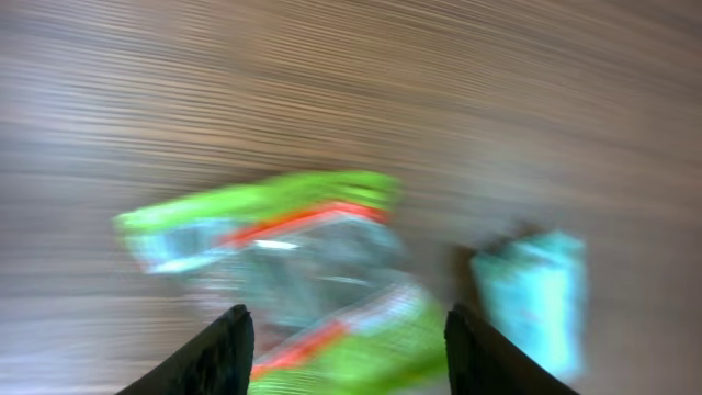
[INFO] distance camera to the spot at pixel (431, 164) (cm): 24
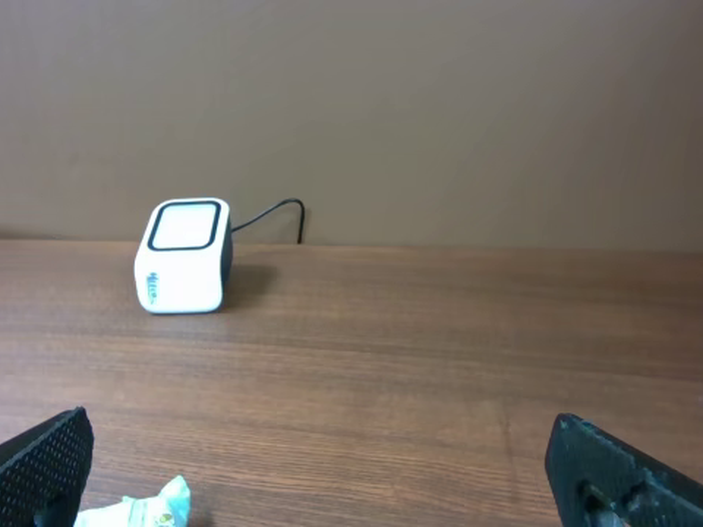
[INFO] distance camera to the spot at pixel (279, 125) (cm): 58
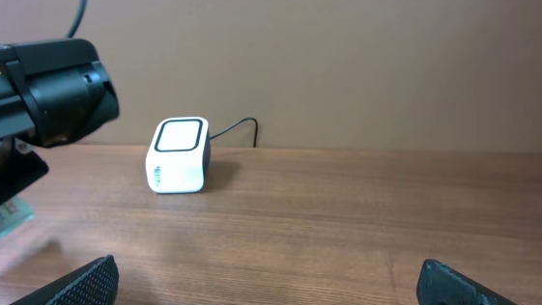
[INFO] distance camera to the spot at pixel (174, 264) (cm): 35
